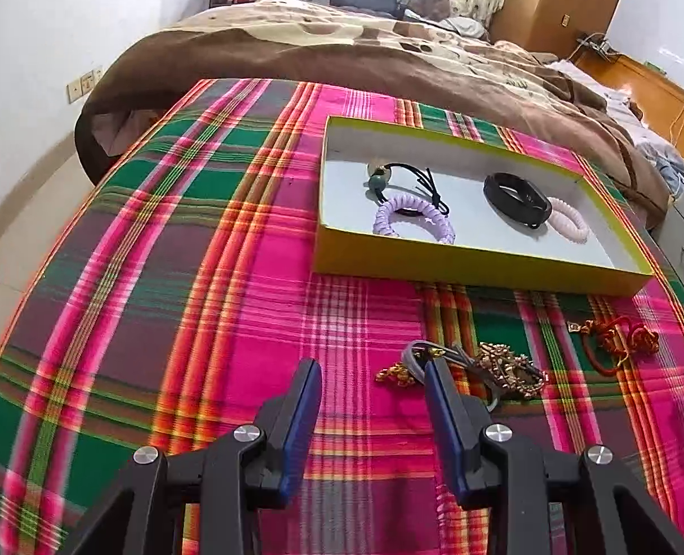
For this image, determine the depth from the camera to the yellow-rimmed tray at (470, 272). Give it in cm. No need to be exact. The depth of the yellow-rimmed tray at (470, 272) is 19 centimeters.
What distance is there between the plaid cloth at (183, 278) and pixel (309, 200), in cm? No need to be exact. The estimated distance from pixel (309, 200) to the plaid cloth at (183, 278) is 10 centimeters.
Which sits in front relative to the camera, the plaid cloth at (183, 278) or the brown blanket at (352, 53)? Of the plaid cloth at (183, 278) and the brown blanket at (352, 53), the shallower in depth is the plaid cloth.
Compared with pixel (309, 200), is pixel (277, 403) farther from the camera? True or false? False.
